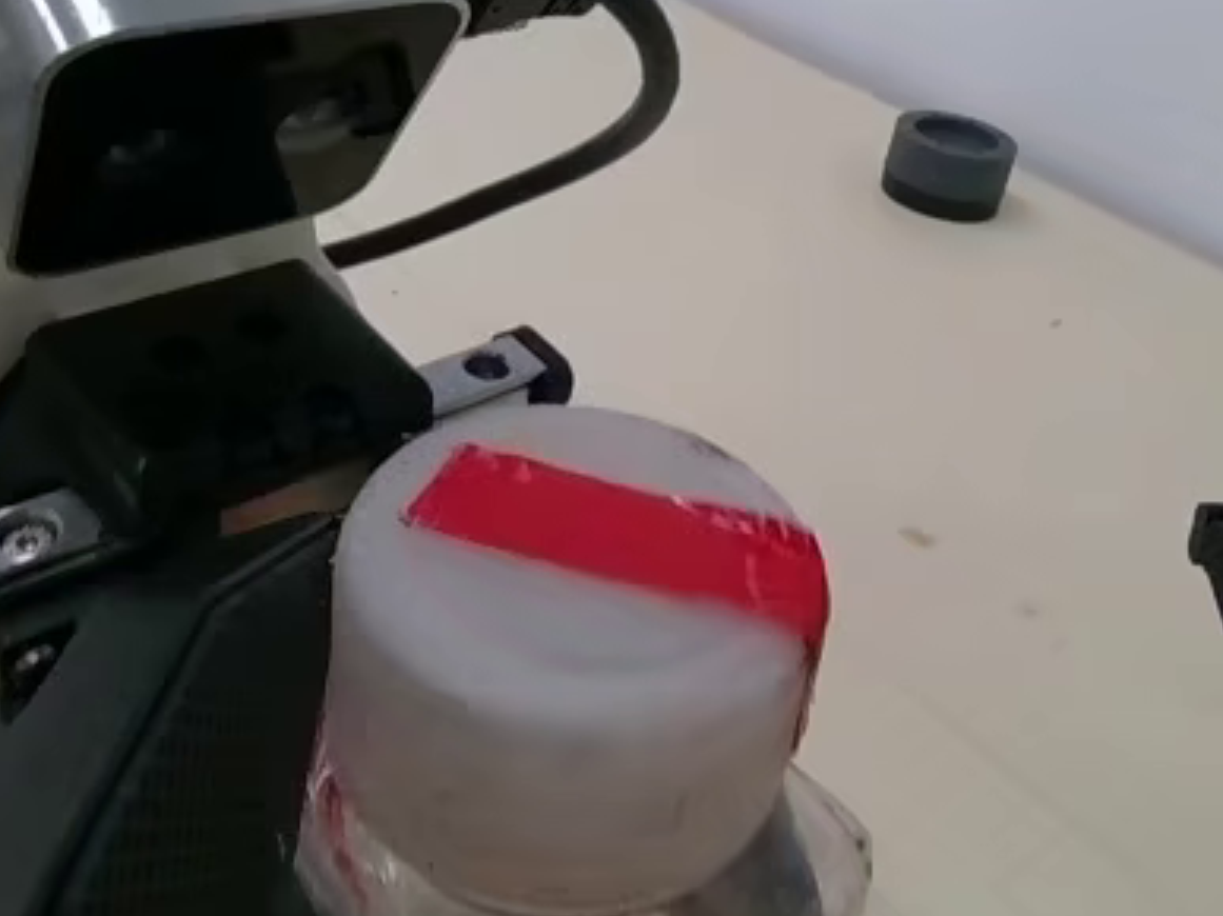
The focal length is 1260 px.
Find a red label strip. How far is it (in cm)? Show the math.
Location: (513, 503)
Opposite edges: (440, 469), (827, 598)
Apparent size = sqrt((827 - 440)^2 + (598 - 469)^2) = 408 px
Actual size: about 3.5 cm
Depth = focal length * actual size / apparent size = 1260 * 3.5 / 408 = 10.8 cm
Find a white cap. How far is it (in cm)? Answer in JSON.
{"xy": [567, 740], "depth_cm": 9.2}
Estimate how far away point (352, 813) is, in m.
0.108
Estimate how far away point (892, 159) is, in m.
0.665
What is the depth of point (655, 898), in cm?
10.5
